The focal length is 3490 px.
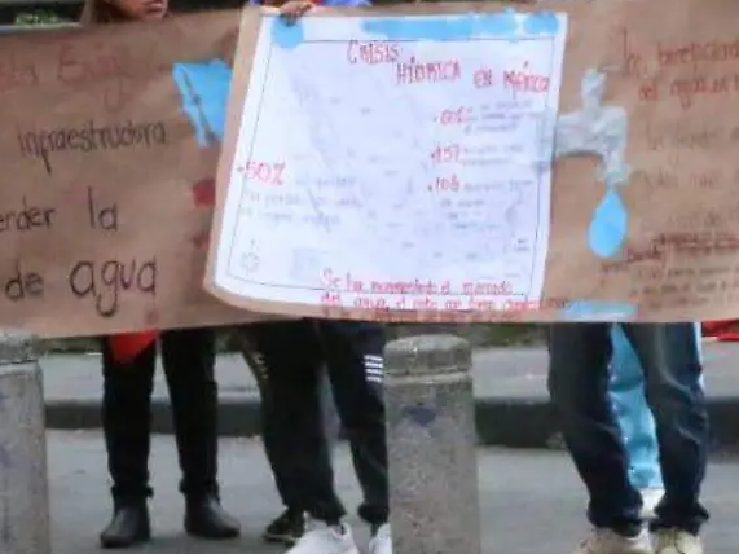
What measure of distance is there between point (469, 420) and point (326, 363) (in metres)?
0.95

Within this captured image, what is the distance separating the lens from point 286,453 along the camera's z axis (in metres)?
9.85

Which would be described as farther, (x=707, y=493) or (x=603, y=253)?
(x=707, y=493)

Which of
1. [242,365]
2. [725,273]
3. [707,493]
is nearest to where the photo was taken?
[725,273]

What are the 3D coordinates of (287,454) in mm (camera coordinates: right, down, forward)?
(-230, 502, 9844)

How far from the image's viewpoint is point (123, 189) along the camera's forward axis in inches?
392

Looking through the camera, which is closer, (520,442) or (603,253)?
(603,253)

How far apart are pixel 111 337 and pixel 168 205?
1.71 ft

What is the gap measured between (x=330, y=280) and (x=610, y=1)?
3.54 feet

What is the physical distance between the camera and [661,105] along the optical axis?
9185 mm

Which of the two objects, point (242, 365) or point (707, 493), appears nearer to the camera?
point (707, 493)

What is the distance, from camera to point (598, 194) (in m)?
9.26

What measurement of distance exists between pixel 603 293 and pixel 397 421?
2.25 ft

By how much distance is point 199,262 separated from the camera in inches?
388

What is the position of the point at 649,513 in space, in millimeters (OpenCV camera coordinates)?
(795, 672, 9894)

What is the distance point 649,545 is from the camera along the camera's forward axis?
9.57 m

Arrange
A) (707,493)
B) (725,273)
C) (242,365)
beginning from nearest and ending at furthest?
(725,273) < (707,493) < (242,365)

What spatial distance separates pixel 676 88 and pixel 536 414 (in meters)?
3.61

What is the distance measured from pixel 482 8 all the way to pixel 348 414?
121 cm

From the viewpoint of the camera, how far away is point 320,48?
9.59m

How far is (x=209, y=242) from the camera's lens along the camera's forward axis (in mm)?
9767

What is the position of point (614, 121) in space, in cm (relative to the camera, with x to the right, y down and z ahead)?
(65, -41, 925)

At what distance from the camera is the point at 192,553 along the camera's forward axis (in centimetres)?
1038
